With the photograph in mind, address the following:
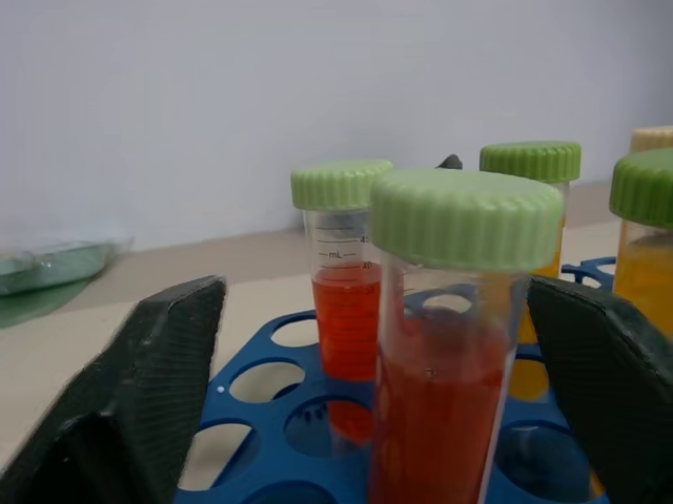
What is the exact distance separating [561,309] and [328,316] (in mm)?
84

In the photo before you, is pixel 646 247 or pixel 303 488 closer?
pixel 646 247

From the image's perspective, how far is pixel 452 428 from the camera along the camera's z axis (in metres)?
0.08

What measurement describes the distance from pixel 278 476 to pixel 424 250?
0.281ft

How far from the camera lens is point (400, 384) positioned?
3.14 inches

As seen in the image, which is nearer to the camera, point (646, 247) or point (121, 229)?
point (646, 247)

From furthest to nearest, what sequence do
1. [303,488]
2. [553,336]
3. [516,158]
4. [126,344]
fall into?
[516,158] → [303,488] → [553,336] → [126,344]

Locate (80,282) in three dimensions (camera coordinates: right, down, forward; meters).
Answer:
(-0.272, 0.033, 0.447)

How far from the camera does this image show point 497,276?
6.7 cm

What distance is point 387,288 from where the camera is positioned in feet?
0.26

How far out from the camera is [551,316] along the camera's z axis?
8.6cm

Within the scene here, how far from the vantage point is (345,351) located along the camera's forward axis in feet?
0.50

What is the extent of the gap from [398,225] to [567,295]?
39mm

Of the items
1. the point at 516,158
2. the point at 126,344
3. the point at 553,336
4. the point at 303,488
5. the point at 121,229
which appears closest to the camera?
the point at 126,344

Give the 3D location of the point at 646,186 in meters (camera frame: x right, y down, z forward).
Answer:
(0.063, -0.013, 0.084)

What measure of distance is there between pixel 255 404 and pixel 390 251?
102mm

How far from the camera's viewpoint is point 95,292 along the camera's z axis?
0.42 m

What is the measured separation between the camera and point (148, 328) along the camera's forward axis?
67 mm

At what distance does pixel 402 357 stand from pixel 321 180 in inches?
2.50

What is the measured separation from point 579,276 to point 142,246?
509mm

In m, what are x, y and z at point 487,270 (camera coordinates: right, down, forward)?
(0.023, 0.003, 0.063)

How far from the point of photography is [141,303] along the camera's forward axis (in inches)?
2.90

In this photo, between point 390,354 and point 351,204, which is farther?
point 351,204
